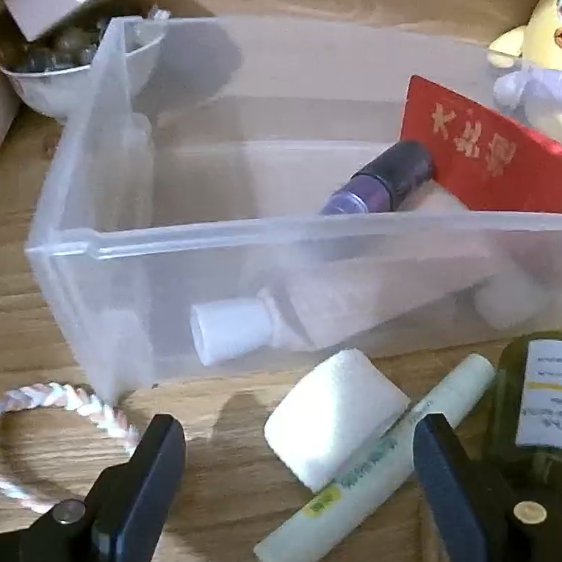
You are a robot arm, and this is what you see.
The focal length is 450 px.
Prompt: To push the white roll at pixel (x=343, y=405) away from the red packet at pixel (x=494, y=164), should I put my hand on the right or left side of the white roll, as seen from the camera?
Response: right

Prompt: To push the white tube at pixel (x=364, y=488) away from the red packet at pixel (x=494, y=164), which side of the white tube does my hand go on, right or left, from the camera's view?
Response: right

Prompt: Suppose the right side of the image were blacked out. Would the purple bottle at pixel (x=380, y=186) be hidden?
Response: yes

